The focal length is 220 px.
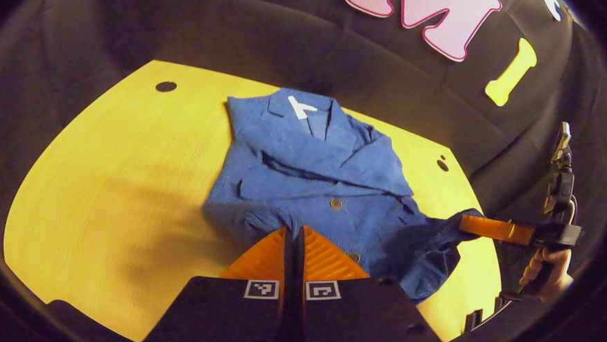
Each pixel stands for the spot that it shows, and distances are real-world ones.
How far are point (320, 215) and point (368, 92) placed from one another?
38.2 cm

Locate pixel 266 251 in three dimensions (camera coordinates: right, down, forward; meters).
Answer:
(-0.020, 0.051, 0.115)

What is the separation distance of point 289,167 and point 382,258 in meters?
0.23

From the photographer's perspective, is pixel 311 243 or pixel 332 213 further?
pixel 332 213

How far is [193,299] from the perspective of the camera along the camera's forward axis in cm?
6.2

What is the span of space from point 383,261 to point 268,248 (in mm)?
258

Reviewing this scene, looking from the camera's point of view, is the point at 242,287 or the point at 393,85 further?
the point at 393,85

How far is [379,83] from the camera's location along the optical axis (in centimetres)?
48.5

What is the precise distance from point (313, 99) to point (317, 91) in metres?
0.03

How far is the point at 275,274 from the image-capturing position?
9.2 cm

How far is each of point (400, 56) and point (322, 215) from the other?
0.42 metres

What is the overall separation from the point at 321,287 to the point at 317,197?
28.9 centimetres

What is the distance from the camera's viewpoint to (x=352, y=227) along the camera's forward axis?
344 millimetres

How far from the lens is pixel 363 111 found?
574 mm

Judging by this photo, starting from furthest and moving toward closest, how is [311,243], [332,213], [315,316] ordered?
[332,213] → [311,243] → [315,316]

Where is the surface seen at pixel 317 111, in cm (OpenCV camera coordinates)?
(3.7, -16.7, 52.6)

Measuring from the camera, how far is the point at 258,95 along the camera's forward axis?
49.9cm

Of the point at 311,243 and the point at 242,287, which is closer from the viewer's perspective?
the point at 242,287

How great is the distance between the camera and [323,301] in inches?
2.68

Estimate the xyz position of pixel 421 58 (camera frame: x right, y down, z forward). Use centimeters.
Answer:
(28.2, -28.8, 39.9)

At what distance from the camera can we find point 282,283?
0.271 feet

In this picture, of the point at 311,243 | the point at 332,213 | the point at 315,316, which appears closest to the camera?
the point at 315,316

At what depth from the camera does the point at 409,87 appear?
0.47 metres
